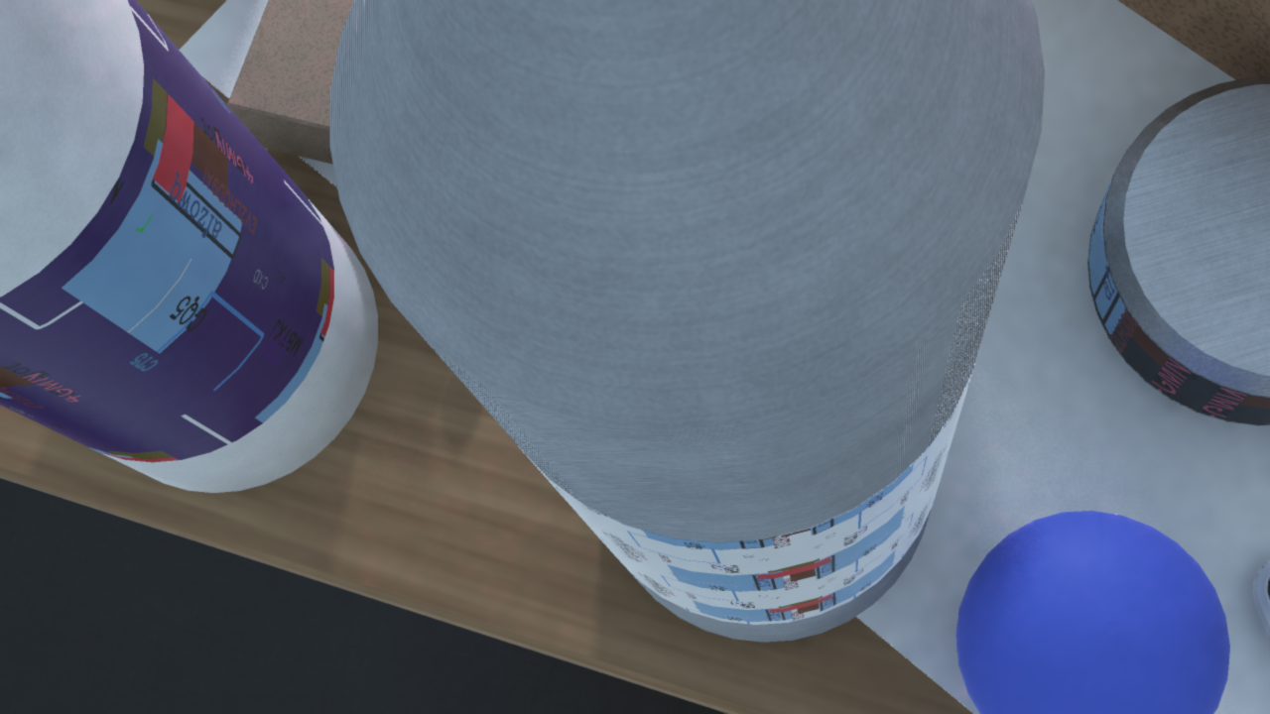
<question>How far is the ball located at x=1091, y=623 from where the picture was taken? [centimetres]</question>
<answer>32.9 cm</answer>
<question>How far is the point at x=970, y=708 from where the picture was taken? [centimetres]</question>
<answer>38.6 cm</answer>
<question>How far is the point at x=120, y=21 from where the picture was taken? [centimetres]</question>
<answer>28.5 cm</answer>
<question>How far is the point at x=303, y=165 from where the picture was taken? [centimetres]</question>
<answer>45.6 cm</answer>
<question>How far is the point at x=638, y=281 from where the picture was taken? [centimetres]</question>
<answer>16.0 cm</answer>
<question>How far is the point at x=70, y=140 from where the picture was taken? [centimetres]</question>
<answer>26.8 cm</answer>
